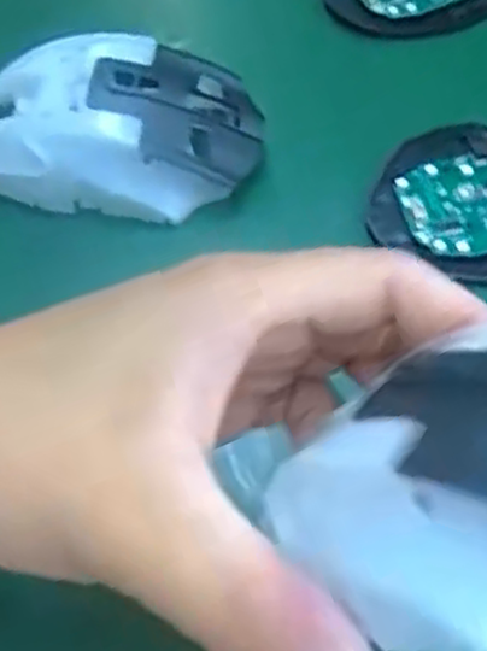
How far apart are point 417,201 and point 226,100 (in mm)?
84

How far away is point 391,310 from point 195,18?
1.037 feet

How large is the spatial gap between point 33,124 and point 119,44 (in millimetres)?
46

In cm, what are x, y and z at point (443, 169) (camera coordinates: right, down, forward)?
(7.7, -6.0, 33.7)

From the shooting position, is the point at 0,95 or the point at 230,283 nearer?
the point at 230,283

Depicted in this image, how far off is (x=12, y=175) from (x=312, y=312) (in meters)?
0.184

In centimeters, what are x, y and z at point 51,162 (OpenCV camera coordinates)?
(-7.0, -6.0, 32.9)

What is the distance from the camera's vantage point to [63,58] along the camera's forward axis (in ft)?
1.105

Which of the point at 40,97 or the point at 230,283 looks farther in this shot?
the point at 40,97

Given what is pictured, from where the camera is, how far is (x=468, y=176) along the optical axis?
334mm

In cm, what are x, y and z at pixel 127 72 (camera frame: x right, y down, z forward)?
(-4.3, -9.4, 32.8)

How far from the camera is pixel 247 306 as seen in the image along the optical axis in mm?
184

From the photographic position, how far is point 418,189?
1.089ft

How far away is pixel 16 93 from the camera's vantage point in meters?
0.343

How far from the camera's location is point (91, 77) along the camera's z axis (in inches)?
12.91

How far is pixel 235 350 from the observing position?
7.17 inches

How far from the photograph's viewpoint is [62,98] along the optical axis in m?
0.328

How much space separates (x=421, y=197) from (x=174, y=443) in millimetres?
191

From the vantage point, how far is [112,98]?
0.323 m
